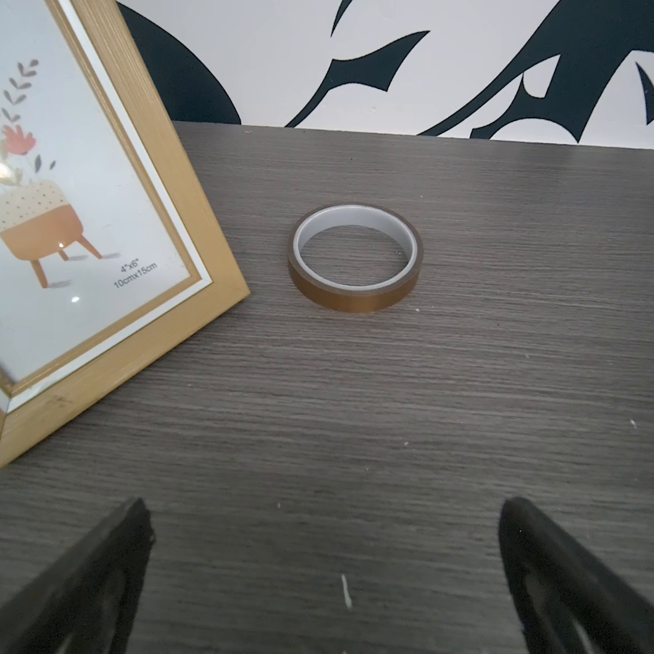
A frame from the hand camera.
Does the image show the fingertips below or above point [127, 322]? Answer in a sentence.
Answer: In the image, the fingertips are below point [127, 322].
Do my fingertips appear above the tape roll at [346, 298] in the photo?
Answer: No.
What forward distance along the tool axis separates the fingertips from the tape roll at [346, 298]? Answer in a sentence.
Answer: In the gripper's forward direction, the gap from the tips to the tape roll measures 137mm.
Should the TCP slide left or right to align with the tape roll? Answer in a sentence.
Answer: To bring the tool in line with the tape roll, nudge it right.
